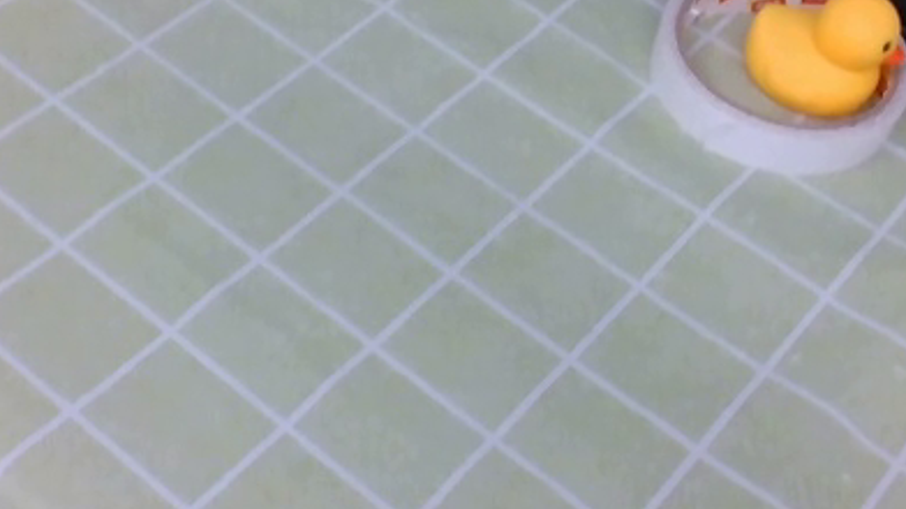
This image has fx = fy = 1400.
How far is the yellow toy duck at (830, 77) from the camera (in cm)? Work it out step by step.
True span ≈ 4.0 cm
Opposite edges: (816, 7), (838, 116)
Span in pixels = √((838 - 816)² + (116 - 7)²) = 111 px
Distance from the camera = focal length · true span / span in pixels = 1400 · 4.0 / 111 = 50.5 cm
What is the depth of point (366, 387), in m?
0.428
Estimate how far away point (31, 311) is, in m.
0.428
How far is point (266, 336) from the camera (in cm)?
43.3
